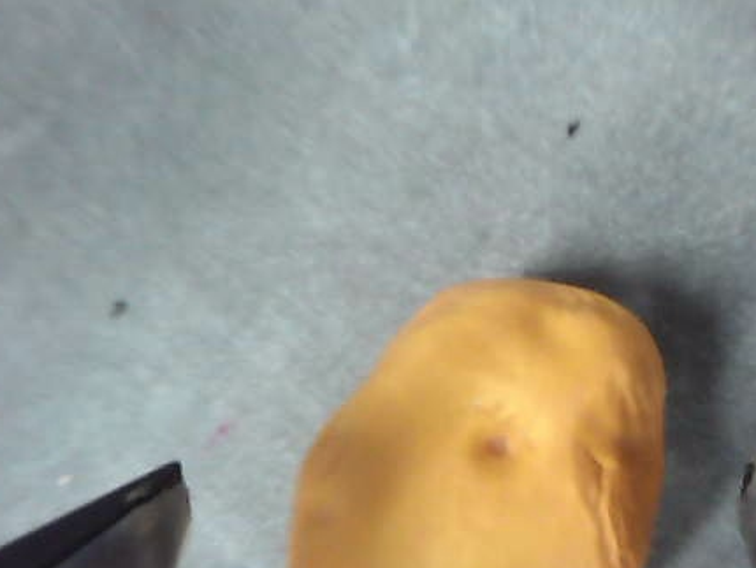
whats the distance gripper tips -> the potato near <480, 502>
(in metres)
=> 0.010
